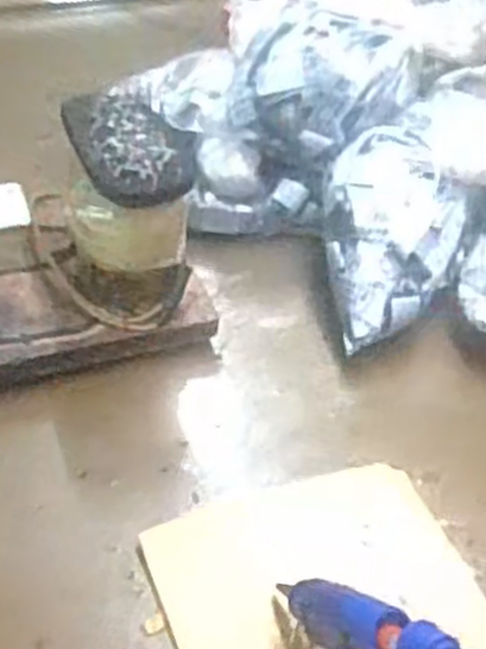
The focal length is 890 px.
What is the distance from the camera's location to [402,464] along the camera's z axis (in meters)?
0.519

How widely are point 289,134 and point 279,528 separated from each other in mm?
299

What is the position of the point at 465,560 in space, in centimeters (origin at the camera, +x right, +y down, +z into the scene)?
(12.1, 12.9, 46.8)

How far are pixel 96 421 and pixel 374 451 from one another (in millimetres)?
166

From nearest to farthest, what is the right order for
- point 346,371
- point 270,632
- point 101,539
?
point 270,632, point 101,539, point 346,371

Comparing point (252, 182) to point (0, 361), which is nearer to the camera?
point (0, 361)

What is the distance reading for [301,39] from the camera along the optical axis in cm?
63.5

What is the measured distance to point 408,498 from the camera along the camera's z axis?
0.495 meters

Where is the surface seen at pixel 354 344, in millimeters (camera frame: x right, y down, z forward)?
(71, 13, 562)

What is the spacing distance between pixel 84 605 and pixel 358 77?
403 mm

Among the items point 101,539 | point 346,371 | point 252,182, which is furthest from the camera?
point 252,182

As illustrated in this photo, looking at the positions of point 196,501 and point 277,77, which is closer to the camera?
point 196,501

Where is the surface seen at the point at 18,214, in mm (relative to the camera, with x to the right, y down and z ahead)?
(-149, -71, 615)

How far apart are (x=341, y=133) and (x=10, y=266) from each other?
0.249 meters

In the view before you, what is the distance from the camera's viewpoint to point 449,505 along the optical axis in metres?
0.499

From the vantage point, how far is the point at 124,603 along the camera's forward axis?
443 mm

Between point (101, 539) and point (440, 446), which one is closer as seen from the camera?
point (101, 539)

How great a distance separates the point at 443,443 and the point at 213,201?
0.814ft

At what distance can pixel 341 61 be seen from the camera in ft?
2.095

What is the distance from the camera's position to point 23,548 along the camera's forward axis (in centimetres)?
47.0

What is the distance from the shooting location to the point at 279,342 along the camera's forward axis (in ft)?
1.958

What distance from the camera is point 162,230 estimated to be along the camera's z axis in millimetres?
525

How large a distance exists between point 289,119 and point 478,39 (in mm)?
150
